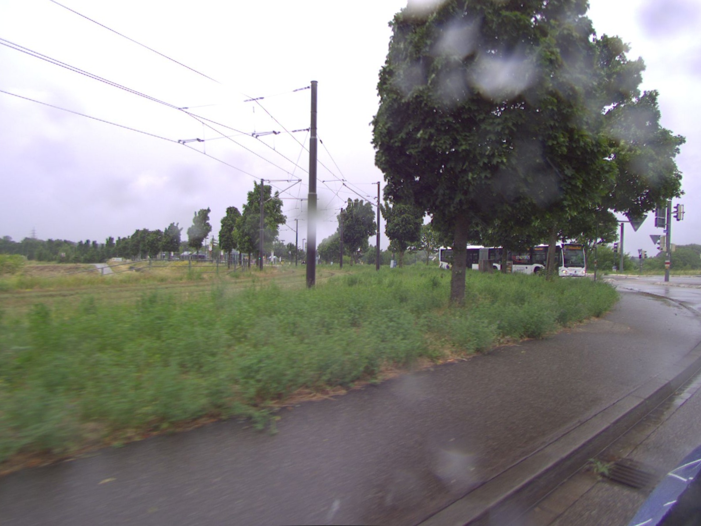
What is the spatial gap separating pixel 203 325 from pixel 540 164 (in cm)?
647

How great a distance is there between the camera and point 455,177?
859 centimetres

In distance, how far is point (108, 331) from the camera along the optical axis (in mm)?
5381

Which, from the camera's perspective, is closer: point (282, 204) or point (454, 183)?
point (454, 183)

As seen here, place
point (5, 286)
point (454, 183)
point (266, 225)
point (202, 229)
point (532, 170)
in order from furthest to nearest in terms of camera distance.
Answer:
point (202, 229) > point (266, 225) > point (5, 286) > point (454, 183) > point (532, 170)

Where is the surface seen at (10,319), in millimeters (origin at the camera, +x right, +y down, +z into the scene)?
(-5266, 837, 6534)

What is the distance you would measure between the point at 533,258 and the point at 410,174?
1345 inches

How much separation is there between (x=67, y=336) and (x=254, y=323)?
234 centimetres

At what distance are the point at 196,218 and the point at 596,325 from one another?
70.2 m

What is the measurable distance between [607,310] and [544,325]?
13.5 feet

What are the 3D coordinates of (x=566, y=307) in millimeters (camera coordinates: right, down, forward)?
(3597, 715, 7432)

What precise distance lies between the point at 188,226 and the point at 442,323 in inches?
2762

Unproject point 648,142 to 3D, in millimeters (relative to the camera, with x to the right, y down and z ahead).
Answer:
(10622, -4151, 15959)

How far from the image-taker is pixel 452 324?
263 inches

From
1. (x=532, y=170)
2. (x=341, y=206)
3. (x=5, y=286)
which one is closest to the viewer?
(x=532, y=170)

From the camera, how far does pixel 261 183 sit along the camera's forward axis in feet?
135

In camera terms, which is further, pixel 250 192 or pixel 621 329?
pixel 250 192

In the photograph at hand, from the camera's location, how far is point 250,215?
40.1 meters

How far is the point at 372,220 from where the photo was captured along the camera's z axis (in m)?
57.6

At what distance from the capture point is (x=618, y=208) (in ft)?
62.8

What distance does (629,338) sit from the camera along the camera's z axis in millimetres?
7381

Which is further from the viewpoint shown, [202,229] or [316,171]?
[202,229]

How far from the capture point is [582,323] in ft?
27.9
